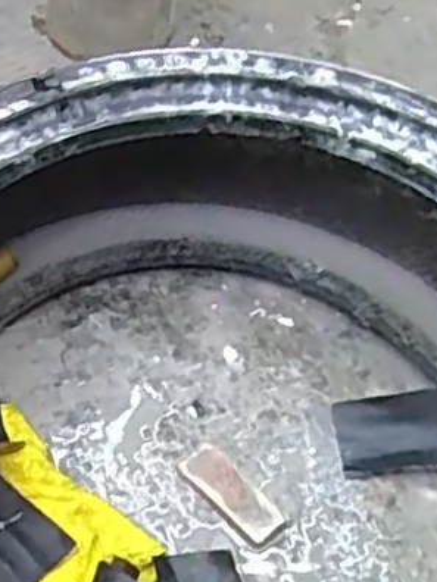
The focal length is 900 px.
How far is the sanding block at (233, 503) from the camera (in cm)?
77.9
